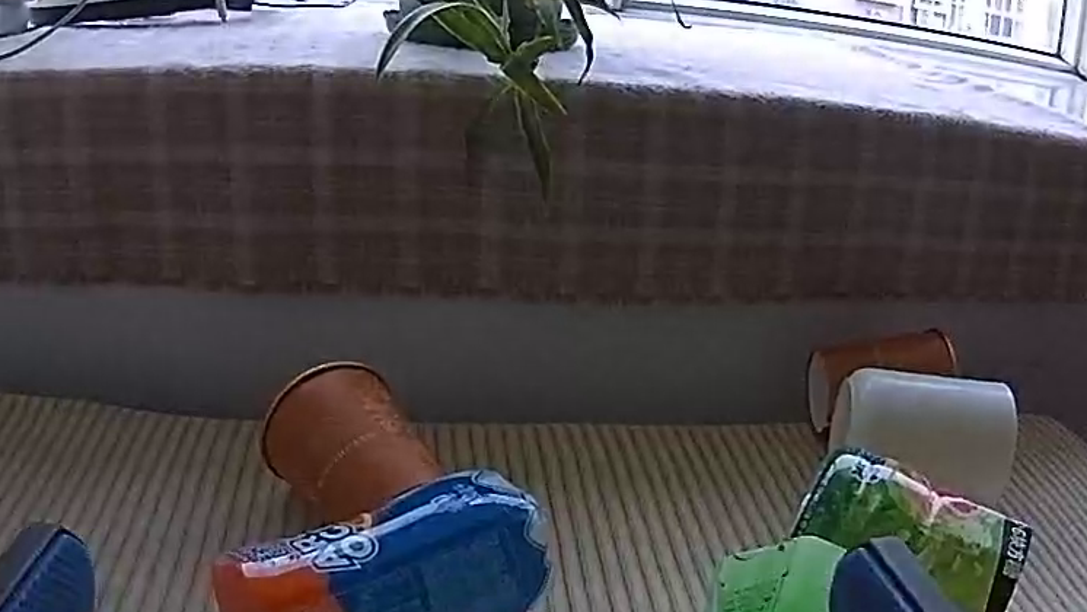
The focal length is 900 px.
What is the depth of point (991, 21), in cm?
131.3
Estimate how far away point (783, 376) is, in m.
0.573
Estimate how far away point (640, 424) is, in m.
0.576
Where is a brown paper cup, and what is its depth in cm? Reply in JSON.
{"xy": [341, 439], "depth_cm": 39.0}
